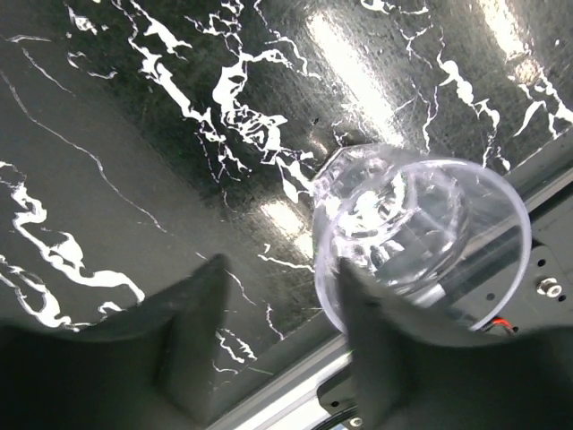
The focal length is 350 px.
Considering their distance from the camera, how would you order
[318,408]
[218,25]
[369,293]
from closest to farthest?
[369,293] < [218,25] < [318,408]

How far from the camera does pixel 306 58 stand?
0.18 m

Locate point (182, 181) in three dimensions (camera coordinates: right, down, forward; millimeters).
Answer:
(-61, -21, 202)

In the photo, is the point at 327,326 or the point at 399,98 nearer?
the point at 399,98

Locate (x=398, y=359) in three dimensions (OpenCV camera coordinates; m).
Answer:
(0.023, 0.029, 0.071)

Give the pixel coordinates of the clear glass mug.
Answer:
(421, 242)

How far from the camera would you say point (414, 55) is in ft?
0.62

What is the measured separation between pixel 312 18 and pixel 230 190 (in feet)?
0.34

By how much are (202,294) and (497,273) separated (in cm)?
22.6

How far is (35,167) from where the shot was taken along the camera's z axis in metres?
0.19

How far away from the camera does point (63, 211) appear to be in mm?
200

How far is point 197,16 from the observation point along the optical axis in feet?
0.56

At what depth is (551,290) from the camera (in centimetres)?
25.8

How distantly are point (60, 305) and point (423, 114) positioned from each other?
255 millimetres

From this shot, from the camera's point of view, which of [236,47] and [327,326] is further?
[327,326]

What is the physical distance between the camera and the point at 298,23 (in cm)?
17.9

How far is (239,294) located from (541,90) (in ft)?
0.74

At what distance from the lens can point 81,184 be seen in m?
0.20
